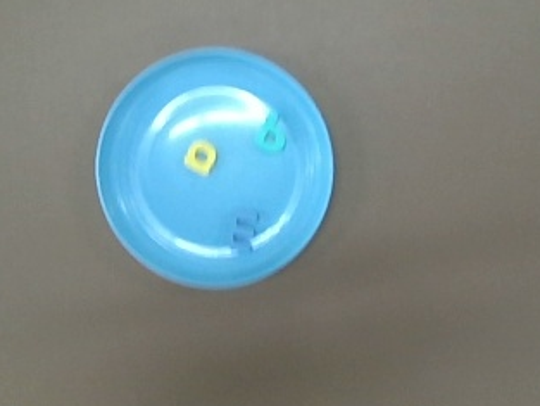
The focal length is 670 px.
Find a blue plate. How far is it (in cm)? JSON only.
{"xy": [214, 166], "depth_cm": 57.4}
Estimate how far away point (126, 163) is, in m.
0.567
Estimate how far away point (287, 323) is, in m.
0.586
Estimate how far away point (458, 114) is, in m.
0.575
